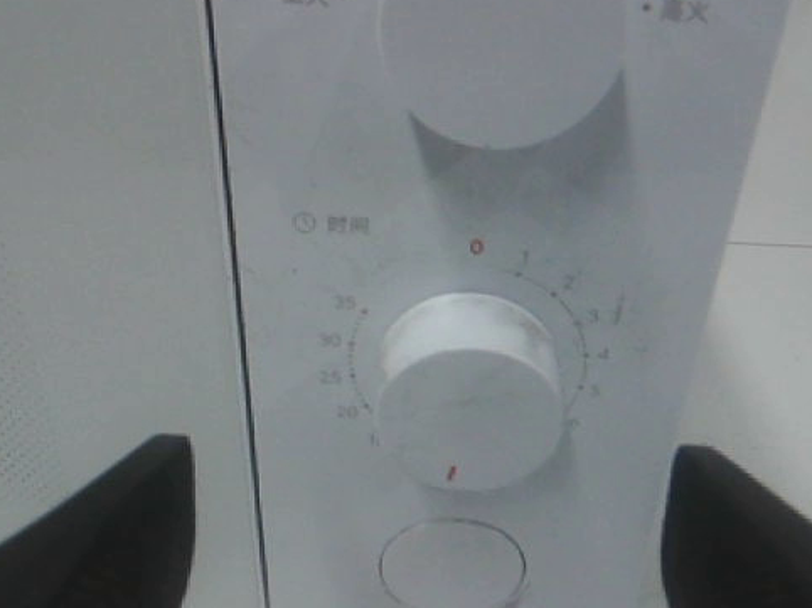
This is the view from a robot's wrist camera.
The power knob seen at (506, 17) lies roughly 7 cm from the fingertips.
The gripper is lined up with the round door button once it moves 0 cm right and 6 cm down.
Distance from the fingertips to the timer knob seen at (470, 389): 4 cm.
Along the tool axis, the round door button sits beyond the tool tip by 6 cm.
